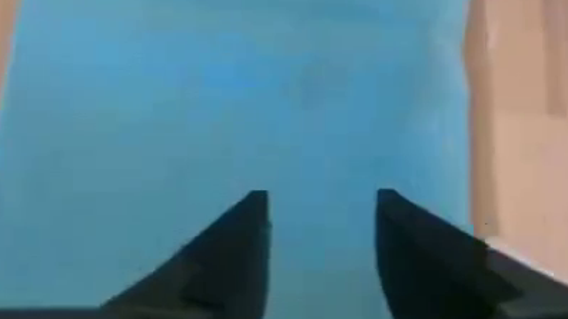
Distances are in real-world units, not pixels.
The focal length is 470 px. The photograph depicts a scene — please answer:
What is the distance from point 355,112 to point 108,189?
8.2cm

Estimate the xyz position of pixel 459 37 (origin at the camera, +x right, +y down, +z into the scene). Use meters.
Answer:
(0.065, -0.045, 0.170)

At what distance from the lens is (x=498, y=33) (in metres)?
0.174

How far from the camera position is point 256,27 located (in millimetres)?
150

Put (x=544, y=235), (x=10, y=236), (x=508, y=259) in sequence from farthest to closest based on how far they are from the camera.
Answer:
(x=544, y=235) → (x=10, y=236) → (x=508, y=259)

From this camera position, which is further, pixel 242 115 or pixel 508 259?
pixel 242 115

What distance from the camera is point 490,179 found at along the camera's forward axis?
166mm

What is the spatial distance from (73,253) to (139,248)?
1.7 cm

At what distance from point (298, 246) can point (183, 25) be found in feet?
0.256

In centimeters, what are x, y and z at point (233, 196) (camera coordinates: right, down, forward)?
(-1.5, 1.1, 14.2)

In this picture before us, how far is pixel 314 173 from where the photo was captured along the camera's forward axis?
5.87 inches

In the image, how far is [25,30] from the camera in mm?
129

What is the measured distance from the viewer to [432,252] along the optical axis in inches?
2.98

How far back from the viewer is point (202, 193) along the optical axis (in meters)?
0.140

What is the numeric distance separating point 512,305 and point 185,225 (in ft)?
0.317

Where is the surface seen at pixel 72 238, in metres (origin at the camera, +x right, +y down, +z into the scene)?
(-0.059, 0.022, 0.128)

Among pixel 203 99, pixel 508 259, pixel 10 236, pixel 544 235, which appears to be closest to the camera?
pixel 508 259

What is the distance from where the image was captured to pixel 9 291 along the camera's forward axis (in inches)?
4.78

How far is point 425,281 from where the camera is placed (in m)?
0.079

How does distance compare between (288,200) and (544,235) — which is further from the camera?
(544,235)

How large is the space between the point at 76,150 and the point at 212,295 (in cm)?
8.8

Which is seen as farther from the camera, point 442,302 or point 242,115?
point 242,115
